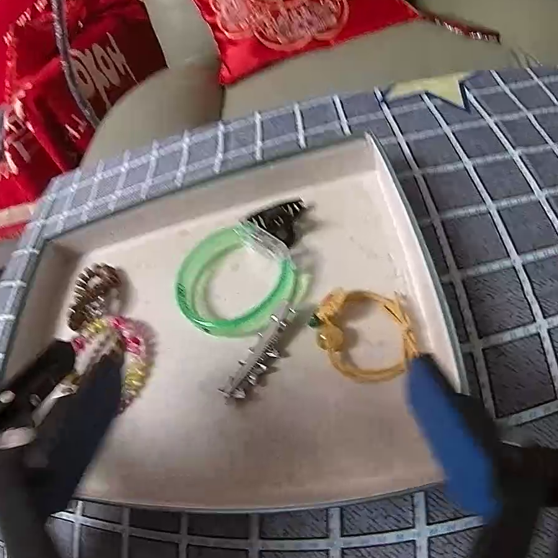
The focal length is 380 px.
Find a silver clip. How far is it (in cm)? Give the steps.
Location: (259, 359)
Edges: (232, 398), (294, 309)
Size in pixels = sqrt((294 - 232)^2 + (398 - 309)^2) = 108 px
Physical size ≈ 5.9 cm
Depth = focal length * physical size / size in pixels = 380 * 5.9 / 108 = 20.8 cm
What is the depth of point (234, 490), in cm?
16.5
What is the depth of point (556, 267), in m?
0.172
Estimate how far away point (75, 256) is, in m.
0.319
